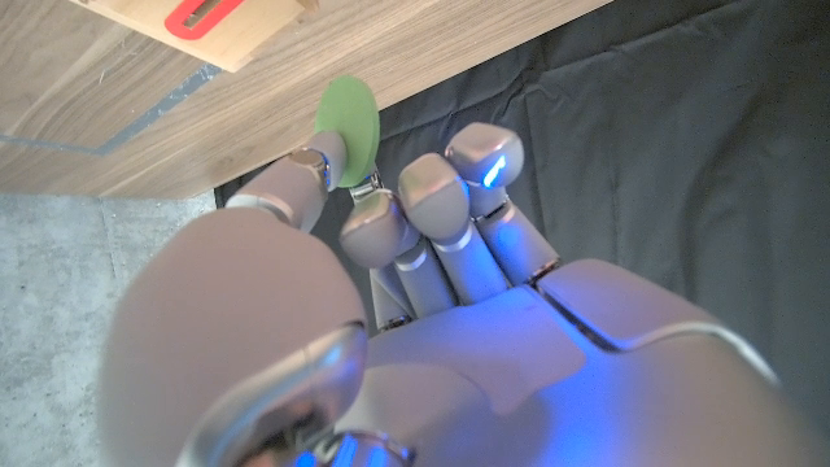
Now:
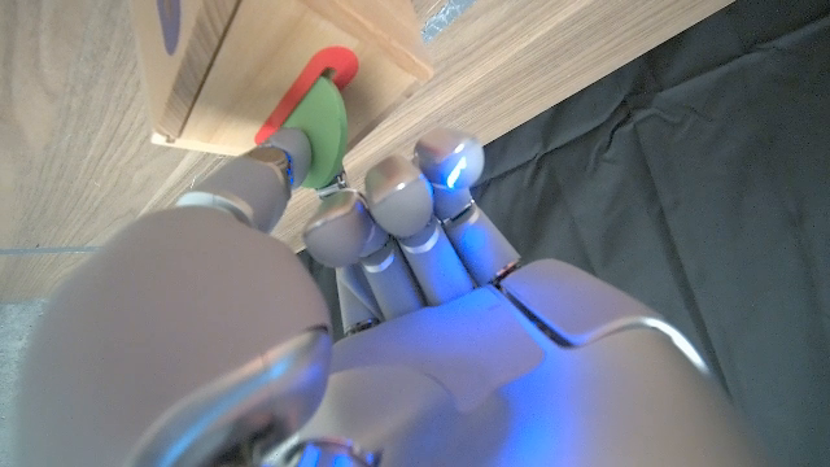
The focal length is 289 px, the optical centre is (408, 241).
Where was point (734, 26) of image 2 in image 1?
[599, 27]
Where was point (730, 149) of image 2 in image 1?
[583, 127]
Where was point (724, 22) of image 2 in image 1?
[593, 22]
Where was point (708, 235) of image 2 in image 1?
[562, 192]
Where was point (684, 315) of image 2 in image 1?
hidden
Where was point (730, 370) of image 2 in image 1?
hidden
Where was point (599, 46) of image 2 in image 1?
[497, 20]
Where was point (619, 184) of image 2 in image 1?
hidden
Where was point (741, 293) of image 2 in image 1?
[575, 236]
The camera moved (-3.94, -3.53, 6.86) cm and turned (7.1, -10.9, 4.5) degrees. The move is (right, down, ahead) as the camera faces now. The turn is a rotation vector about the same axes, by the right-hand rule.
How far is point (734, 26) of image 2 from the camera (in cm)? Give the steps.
In image 1: (599, 27)
Lens distortion: small, but non-square pixels can throw off triangulation
Depth ≈ 34.3 cm
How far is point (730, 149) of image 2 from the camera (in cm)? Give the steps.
In image 1: (583, 127)
Lens distortion: small, but non-square pixels can throw off triangulation
Depth ≈ 35.0 cm
